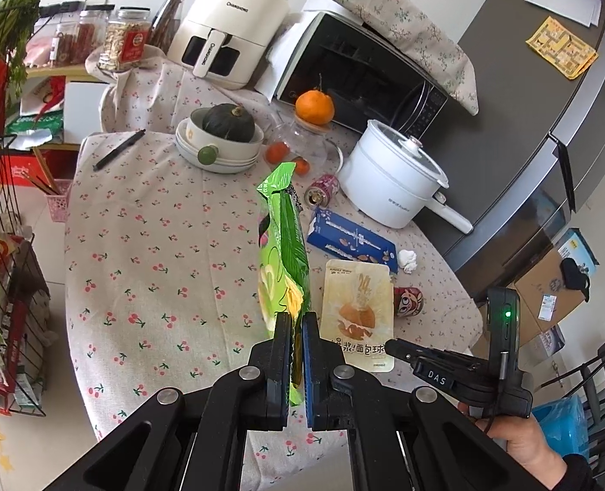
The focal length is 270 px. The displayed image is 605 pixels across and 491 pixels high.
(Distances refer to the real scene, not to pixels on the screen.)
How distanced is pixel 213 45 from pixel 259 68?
199 mm

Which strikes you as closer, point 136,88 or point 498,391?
point 498,391

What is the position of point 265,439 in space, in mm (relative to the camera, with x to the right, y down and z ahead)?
(-33, 181, 198)

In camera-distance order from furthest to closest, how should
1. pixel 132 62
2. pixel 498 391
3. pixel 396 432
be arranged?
pixel 132 62 > pixel 498 391 > pixel 396 432

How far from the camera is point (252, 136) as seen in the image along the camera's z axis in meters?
0.473

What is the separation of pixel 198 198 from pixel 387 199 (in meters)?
0.384

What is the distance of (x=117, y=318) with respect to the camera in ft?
0.672

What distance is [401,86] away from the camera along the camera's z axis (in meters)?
0.580

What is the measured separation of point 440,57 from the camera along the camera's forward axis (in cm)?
49.0

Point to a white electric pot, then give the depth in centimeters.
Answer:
(392, 177), 51.9 centimeters

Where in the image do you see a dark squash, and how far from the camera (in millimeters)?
(224, 134), 417 millimeters

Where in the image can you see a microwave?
(362, 78)

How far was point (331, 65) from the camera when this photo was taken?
0.505 meters

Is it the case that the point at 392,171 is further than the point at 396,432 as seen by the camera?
Yes

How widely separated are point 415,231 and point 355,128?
330mm

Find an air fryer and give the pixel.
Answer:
(228,26)

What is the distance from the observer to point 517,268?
106.0cm

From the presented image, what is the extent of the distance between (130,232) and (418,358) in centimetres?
36.1

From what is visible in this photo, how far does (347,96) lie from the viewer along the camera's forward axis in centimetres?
58.7

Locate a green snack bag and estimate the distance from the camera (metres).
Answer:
(284, 255), 0.129 metres

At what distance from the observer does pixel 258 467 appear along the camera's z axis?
174 mm

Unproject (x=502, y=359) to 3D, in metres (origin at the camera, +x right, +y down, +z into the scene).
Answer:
(0.169, 0.094, 0.160)
